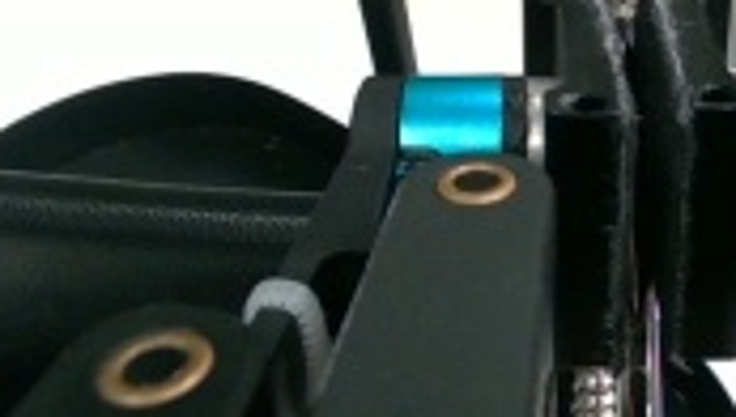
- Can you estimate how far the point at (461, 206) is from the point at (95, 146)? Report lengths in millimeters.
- Best guess: 326 mm.
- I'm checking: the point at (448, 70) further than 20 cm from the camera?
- Yes
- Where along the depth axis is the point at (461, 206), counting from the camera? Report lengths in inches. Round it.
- 3 in, roughly.
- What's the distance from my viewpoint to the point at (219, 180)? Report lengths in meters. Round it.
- About 0.36 m from the camera.
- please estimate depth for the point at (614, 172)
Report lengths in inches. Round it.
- Roughly 3 in.
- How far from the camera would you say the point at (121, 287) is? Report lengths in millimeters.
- The camera is 248 mm from the point at (121, 287).
